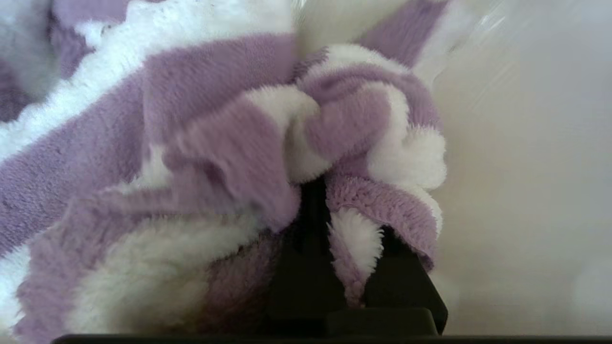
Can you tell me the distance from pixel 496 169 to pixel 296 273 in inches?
4.42

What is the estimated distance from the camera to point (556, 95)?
0.129 m

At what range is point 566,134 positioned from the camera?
5.23 inches

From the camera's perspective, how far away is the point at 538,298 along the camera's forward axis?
144 millimetres

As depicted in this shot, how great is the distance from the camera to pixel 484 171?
14.3cm

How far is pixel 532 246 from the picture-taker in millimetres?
144

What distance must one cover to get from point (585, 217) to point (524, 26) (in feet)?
0.293

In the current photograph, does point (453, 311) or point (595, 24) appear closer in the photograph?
point (595, 24)

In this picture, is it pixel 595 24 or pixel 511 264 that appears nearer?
pixel 595 24

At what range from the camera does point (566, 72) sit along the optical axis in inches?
4.97

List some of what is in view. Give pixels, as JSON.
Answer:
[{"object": "towel", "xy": [191, 157]}]

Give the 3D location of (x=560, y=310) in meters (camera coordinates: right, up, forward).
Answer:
(0.117, -0.062, 0.142)

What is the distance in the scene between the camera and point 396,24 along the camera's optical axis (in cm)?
12.4

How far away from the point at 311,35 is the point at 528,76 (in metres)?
0.093

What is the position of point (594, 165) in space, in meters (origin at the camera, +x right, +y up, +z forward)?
(0.126, 0.005, 0.135)

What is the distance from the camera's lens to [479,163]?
142mm

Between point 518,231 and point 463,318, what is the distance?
49mm
